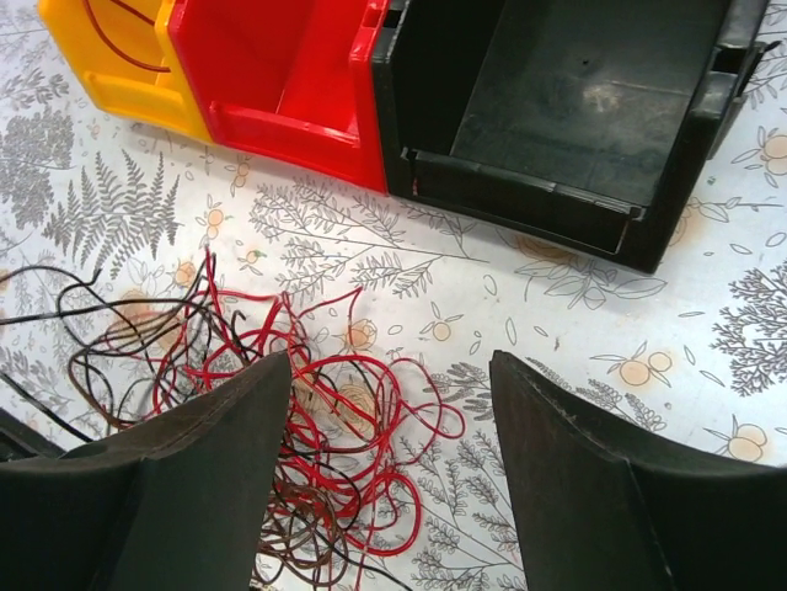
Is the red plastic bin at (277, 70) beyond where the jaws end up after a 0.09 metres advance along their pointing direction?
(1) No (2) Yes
2
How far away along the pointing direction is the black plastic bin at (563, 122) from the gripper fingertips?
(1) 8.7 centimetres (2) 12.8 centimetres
2
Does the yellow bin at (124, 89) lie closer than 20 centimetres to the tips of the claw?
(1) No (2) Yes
1
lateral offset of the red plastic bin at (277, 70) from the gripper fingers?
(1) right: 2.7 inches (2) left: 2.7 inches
2
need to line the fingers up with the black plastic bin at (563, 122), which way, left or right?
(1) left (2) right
2
